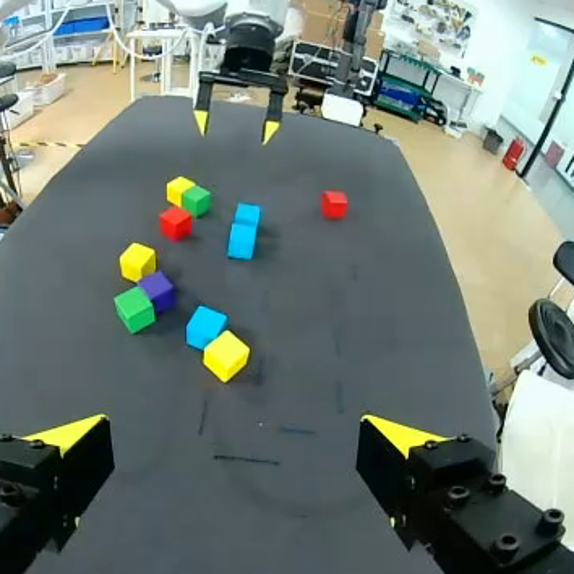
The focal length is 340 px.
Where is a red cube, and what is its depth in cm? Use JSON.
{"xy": [177, 222], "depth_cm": 41.0}
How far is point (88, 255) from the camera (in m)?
0.397
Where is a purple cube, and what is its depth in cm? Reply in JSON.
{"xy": [156, 284], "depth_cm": 34.4}
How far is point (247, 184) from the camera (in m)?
0.534
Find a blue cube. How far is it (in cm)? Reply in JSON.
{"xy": [206, 325], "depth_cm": 32.4}
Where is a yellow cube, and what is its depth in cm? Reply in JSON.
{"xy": [227, 354], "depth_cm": 30.7}
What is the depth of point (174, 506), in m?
0.243
